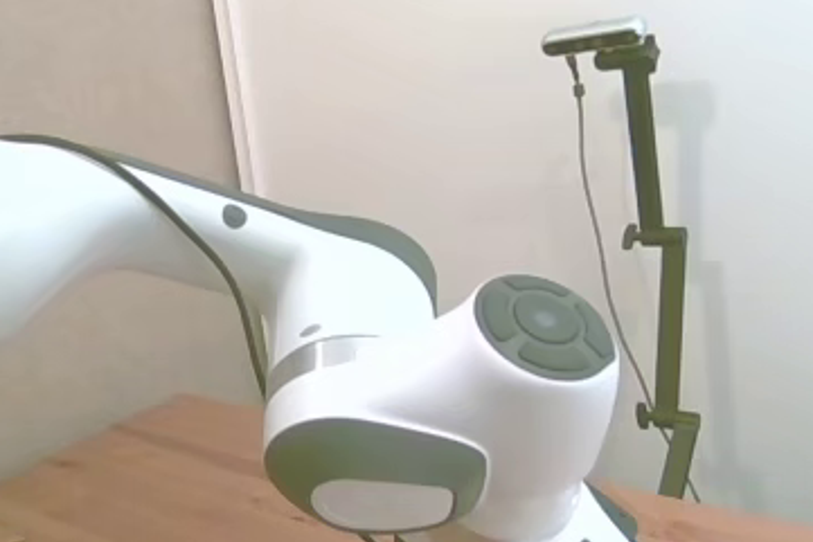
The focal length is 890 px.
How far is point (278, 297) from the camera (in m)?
0.50
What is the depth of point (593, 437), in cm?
42.8
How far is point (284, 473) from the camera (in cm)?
43.3
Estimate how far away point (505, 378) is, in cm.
39.9
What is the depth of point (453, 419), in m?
0.41
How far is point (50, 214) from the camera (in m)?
0.38
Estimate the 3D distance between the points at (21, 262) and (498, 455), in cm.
23.8
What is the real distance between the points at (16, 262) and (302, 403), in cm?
14.7
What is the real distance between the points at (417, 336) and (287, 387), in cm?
7.0
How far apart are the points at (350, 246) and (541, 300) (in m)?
0.12
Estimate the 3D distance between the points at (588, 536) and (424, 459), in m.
0.14
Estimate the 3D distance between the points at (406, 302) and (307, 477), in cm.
11.1
